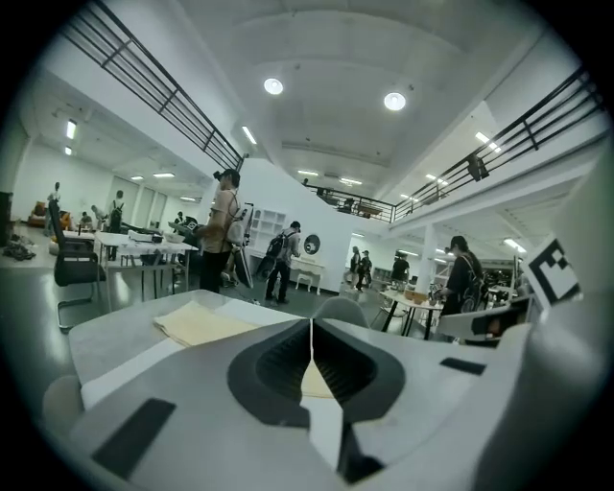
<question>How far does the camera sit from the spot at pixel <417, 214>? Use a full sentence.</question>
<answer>The range from the camera to the spot at pixel <417, 214> is 343.3 cm.</answer>
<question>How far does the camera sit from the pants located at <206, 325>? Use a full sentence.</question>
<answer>The range from the camera to the pants located at <206, 325> is 38.0 cm.</answer>
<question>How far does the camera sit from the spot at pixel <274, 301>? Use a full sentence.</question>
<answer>The range from the camera to the spot at pixel <274, 301> is 251.1 cm.</answer>
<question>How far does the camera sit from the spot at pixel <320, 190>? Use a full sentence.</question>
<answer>The range from the camera to the spot at pixel <320, 190> is 600.9 cm.</answer>
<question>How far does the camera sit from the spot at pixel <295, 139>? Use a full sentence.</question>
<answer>The range from the camera to the spot at pixel <295, 139> is 608.9 cm.</answer>
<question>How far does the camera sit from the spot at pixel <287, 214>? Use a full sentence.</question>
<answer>The range from the camera to the spot at pixel <287, 214> is 406.5 cm.</answer>
